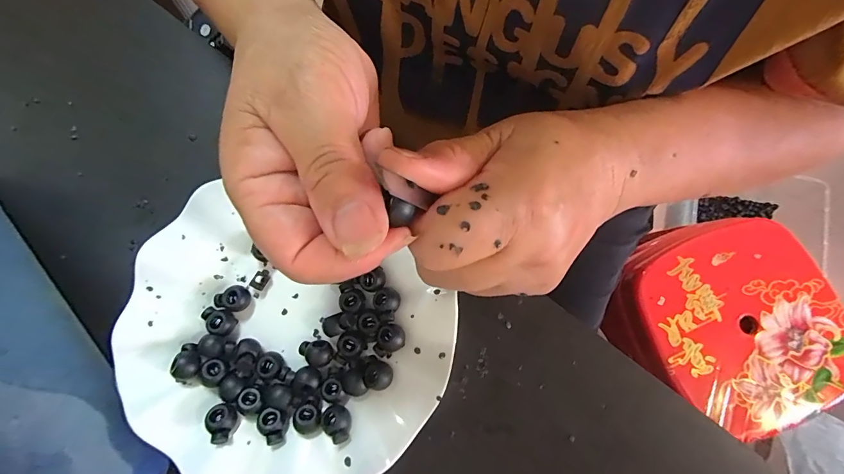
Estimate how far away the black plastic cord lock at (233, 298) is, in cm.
23.5
